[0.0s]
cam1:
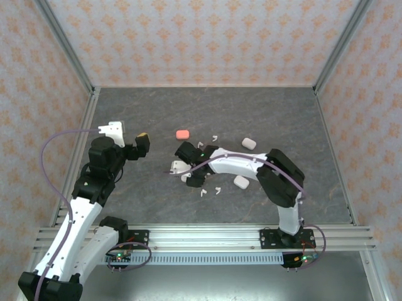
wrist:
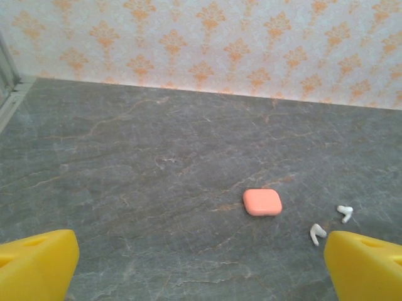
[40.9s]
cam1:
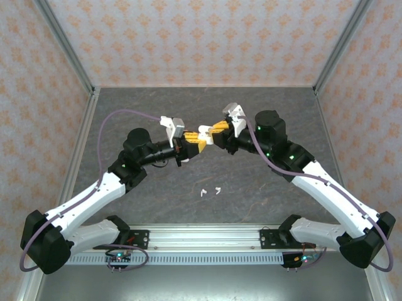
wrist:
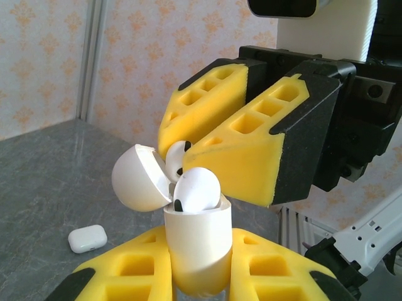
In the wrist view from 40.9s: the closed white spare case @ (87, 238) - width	4.1cm.
